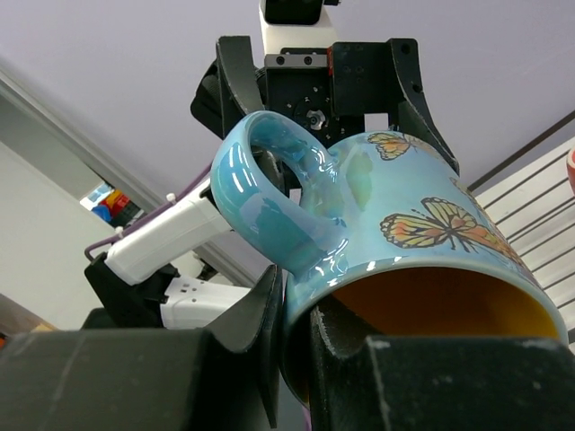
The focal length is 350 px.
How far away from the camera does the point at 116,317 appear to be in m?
0.473

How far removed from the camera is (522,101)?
22.58 inches

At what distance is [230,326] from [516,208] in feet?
1.922

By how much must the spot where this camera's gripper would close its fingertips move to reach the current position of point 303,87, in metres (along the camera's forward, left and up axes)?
(0.107, -0.008, 0.115)

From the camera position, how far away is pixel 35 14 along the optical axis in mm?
583

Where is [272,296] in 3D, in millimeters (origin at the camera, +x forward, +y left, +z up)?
(109, 7, -23)

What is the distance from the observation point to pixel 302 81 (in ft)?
0.838

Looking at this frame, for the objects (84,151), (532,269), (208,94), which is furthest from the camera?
(84,151)

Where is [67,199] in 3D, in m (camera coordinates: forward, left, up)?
(2.443, 1.585, 0.149)

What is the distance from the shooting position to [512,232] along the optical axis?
0.520 meters

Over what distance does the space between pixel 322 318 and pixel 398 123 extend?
0.180 metres

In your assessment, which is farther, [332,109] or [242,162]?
[332,109]

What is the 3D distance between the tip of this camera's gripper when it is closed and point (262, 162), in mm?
58

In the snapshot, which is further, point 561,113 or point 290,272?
point 561,113

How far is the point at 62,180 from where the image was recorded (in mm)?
2549

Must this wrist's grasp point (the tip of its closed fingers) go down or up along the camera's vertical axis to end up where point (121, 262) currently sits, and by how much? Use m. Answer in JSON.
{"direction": "down", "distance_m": 0.033}

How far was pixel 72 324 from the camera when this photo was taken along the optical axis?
201.5 cm

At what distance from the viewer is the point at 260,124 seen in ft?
0.414

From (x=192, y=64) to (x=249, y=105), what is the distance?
1.529 feet

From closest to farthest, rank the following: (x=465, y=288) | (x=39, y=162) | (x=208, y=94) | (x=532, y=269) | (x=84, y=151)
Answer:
1. (x=465, y=288)
2. (x=208, y=94)
3. (x=532, y=269)
4. (x=84, y=151)
5. (x=39, y=162)

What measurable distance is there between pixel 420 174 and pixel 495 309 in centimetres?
5.8

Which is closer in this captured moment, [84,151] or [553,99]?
[553,99]

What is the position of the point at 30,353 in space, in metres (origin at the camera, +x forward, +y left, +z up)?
(0.033, 0.025, -0.013)

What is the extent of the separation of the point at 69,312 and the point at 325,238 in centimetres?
240.4

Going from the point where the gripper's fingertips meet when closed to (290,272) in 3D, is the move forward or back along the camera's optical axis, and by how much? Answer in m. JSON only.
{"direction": "back", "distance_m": 0.040}

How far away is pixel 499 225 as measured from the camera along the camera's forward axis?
1.792 feet

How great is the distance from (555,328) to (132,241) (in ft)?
1.369
